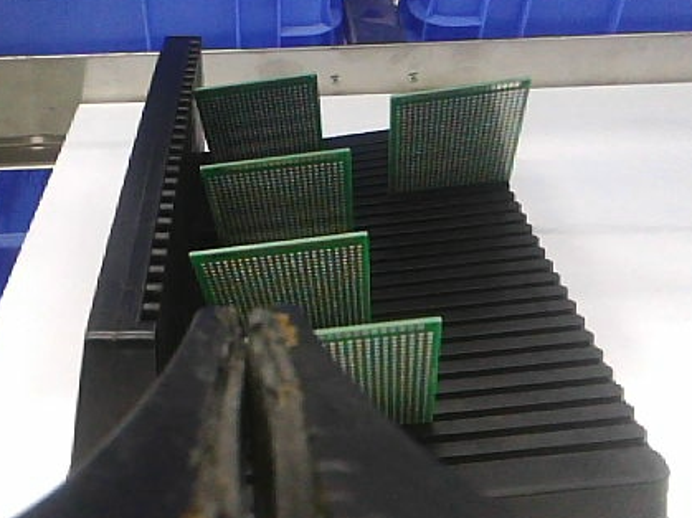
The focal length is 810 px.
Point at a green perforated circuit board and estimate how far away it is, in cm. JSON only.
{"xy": [286, 197], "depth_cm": 33.9}
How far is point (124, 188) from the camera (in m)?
0.31
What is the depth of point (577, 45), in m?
0.58
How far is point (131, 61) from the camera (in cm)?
57.9
